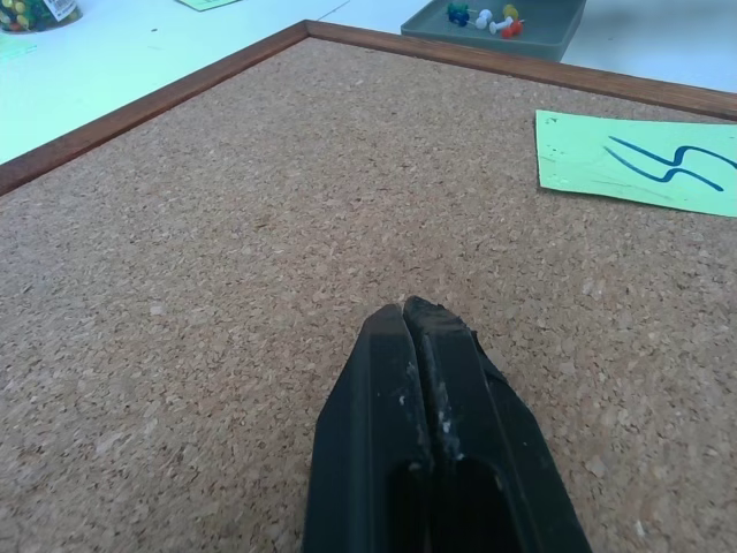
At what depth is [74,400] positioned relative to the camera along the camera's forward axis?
103 millimetres

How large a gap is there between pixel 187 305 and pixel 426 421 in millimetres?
80

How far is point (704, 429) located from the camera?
89mm

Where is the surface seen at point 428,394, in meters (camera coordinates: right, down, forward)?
(0.009, 0.017, 0.069)

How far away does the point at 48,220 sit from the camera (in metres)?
0.15

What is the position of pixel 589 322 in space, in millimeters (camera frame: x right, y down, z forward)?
(52, 10, 108)

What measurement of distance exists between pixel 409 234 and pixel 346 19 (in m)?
0.23

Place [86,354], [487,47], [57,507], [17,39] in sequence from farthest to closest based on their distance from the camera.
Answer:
1. [17,39]
2. [487,47]
3. [86,354]
4. [57,507]

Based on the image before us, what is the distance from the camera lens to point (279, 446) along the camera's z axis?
0.305 ft

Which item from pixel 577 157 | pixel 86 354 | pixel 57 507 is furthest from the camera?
pixel 577 157

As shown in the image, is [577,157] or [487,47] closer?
[577,157]

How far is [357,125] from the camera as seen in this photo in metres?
0.18

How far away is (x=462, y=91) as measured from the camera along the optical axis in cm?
19.3

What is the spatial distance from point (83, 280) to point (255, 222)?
52mm

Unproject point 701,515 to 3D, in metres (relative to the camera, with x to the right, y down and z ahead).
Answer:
(0.059, 0.042, 0.079)

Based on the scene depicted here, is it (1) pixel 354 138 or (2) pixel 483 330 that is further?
(1) pixel 354 138

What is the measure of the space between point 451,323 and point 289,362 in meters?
0.04

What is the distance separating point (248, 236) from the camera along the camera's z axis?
5.39 inches

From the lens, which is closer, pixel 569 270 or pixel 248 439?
pixel 248 439

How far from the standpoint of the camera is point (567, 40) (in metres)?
0.23

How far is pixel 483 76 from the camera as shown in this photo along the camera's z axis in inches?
7.96

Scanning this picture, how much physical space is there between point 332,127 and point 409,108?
0.03 meters

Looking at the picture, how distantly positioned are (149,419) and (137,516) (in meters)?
0.02
